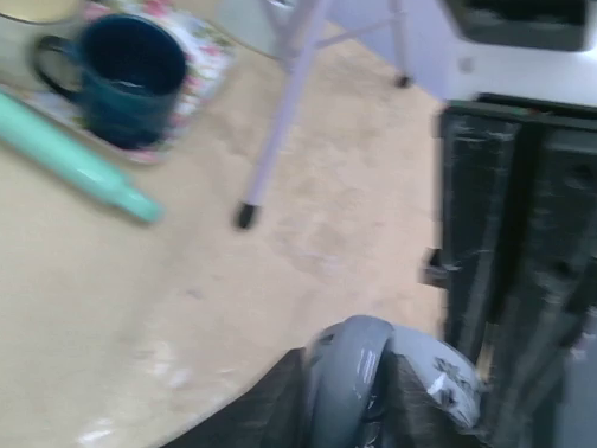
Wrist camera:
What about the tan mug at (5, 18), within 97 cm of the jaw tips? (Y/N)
Y.
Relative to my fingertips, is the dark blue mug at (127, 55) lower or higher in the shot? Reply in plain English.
The dark blue mug at (127, 55) is higher in the shot.
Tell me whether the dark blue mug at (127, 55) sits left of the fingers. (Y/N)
Y.
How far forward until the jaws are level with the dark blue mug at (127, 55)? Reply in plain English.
About 38.3 cm along the axis.
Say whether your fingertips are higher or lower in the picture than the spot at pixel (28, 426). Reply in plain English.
The fingertips are higher in the picture.
